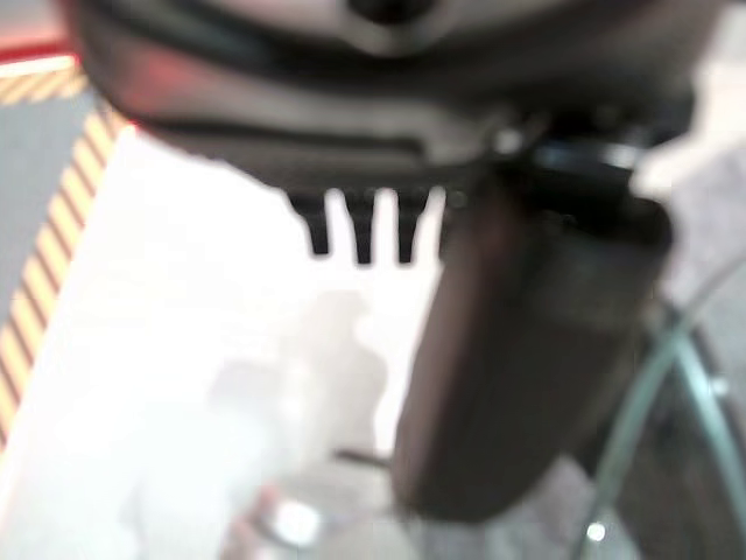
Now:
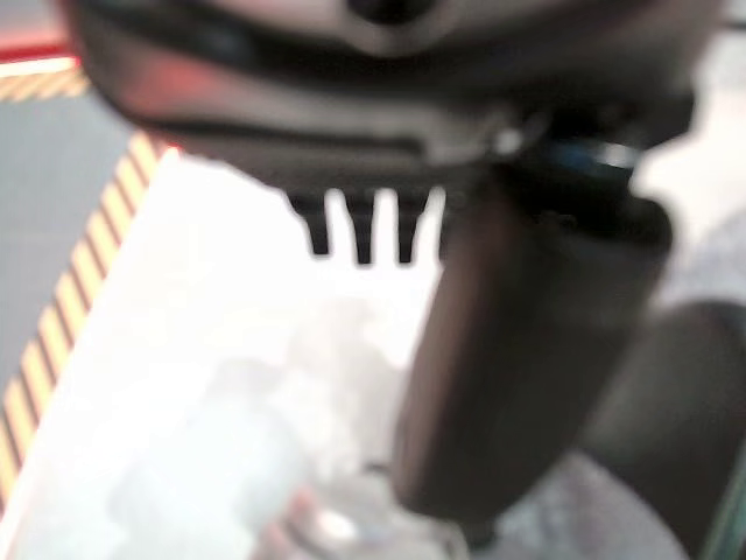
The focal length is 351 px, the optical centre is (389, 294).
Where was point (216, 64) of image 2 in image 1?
on the gripper
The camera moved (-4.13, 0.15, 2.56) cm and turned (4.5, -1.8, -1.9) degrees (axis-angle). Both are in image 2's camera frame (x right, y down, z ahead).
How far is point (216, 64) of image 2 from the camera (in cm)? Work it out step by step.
Same point in image 1: it moves with the camera, so can't triangulate
Estimated depth: about 3.7 cm
